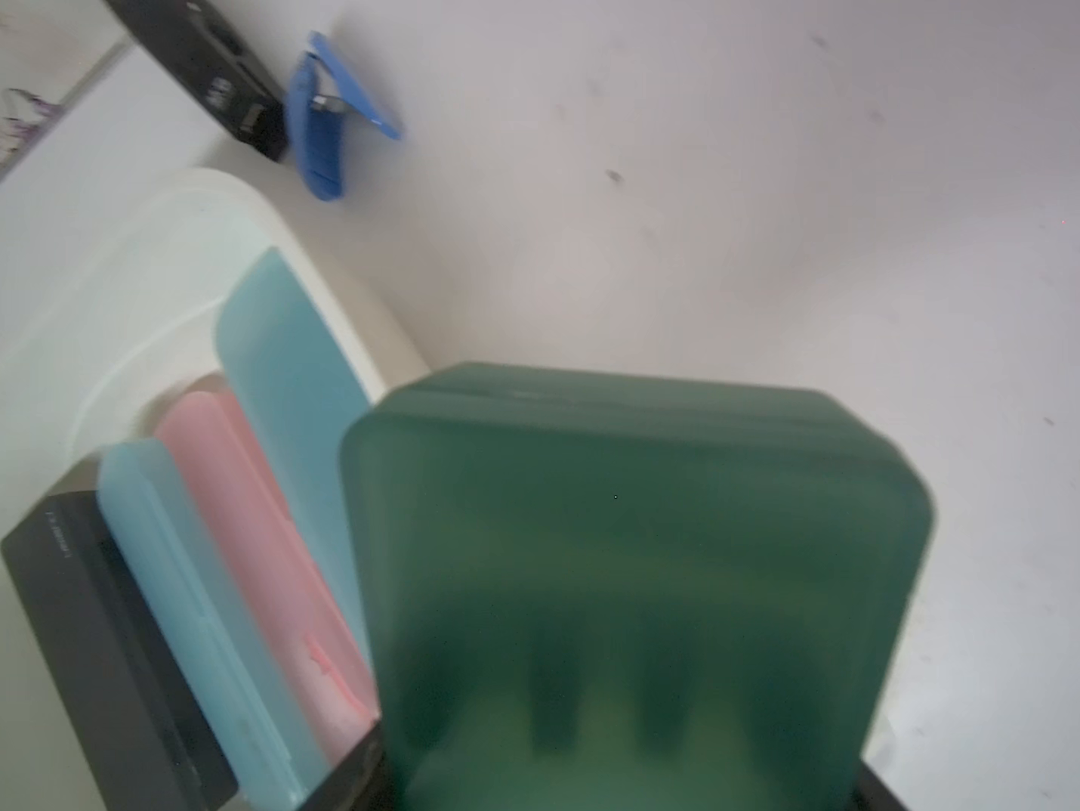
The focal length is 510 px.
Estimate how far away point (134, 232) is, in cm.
21.7
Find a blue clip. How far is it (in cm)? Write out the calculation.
Pixel: (323, 126)
Edges: (290, 145), (362, 86)
Apparent size = √((362 − 290)² + (145 − 86)²) = 93 px
Actual size ≈ 4.7 cm
Depth = focal length × actual size ÷ apparent size = 510 × 4.7 ÷ 93 = 25.8 cm
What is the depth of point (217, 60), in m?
0.245
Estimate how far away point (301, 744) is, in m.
0.266
